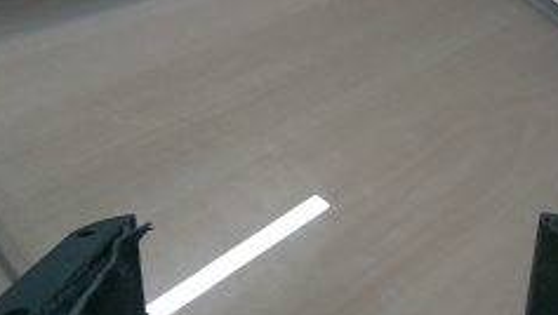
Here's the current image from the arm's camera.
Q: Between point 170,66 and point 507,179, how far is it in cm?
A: 15.1
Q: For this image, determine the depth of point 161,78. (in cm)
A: 20.6
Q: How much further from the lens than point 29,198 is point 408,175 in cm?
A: 4.9
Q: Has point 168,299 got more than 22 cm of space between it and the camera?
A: Nope
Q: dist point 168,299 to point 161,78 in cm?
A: 9.4
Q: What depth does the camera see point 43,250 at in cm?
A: 14.8
